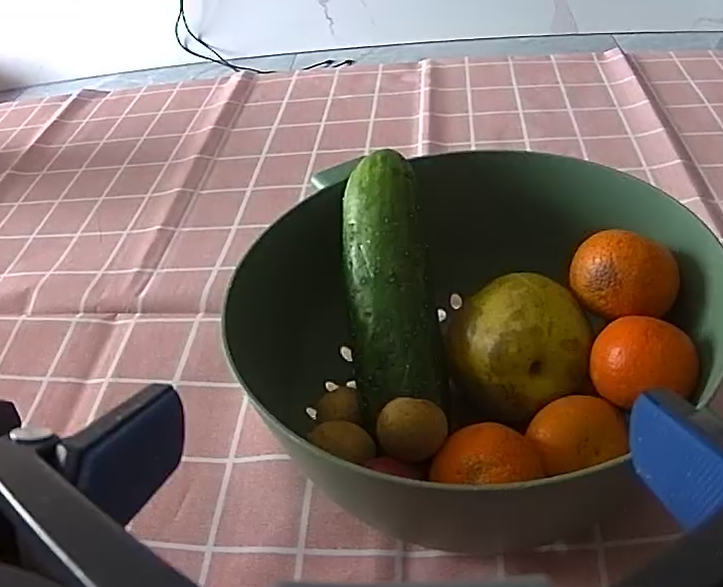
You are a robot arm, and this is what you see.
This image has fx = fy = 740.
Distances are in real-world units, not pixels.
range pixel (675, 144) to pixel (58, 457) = 19 inches.
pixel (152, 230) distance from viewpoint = 19 inches.
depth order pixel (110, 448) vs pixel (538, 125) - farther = Pixel (538, 125).
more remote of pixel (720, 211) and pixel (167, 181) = Pixel (167, 181).
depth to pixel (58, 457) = 4 inches.
